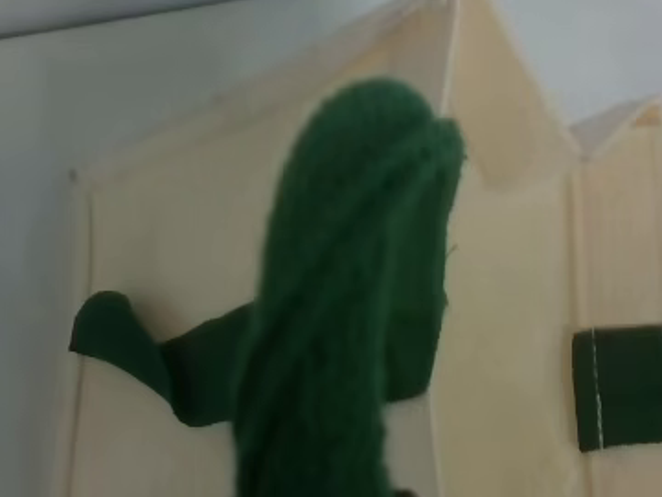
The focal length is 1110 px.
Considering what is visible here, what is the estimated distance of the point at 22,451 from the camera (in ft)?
1.502

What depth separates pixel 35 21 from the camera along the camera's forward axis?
50.3 centimetres

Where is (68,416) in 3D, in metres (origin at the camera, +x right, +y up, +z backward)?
(-0.109, -0.070, -0.459)

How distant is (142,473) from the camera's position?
431 millimetres

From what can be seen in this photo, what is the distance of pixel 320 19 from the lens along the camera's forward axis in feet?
1.730

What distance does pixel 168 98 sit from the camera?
50.7cm

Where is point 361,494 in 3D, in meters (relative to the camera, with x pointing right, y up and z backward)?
(0.002, -0.020, -0.090)

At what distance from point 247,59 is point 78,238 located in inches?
4.50

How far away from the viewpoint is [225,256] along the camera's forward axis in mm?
416

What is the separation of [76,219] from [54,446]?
9.8 cm

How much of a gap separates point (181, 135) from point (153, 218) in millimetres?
37

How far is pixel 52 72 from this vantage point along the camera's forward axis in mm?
503

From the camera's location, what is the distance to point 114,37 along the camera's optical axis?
0.511m

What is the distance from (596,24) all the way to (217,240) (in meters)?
0.233

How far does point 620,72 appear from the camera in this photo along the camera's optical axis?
0.539m

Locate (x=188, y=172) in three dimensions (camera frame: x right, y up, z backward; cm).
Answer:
(-5.8, 3.1, -45.1)
